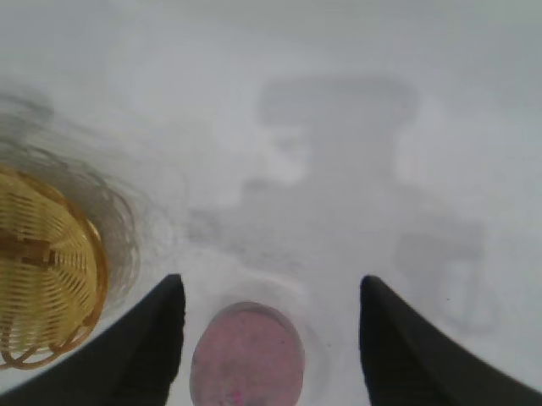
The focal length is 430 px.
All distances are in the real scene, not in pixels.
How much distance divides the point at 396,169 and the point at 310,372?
125 millimetres

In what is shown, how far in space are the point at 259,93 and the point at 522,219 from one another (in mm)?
154

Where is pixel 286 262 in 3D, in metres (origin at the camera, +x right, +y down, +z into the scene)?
(0.007, 0.039, 0.246)

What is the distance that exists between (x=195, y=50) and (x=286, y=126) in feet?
0.220

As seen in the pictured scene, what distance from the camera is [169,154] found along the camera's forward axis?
25.1 centimetres

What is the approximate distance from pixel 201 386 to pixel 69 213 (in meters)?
0.110

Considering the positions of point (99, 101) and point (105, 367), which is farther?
point (99, 101)

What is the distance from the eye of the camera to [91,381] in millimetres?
72

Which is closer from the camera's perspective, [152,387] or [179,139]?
[152,387]

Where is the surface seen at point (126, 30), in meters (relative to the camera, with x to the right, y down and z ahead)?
(-0.084, -0.094, 0.249)

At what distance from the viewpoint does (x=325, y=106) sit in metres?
0.237

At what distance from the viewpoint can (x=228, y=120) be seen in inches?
9.65

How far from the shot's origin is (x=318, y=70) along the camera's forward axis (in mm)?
236

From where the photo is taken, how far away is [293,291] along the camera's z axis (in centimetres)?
24.7

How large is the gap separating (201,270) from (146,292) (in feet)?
0.120

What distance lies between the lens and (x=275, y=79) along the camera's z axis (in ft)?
0.787

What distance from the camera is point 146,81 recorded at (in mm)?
250

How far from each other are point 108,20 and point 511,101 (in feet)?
0.734

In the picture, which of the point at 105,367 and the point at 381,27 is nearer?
the point at 105,367

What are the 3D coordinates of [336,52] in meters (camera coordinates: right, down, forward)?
(0.034, -0.076, 0.235)

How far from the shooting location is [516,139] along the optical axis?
22.5 cm
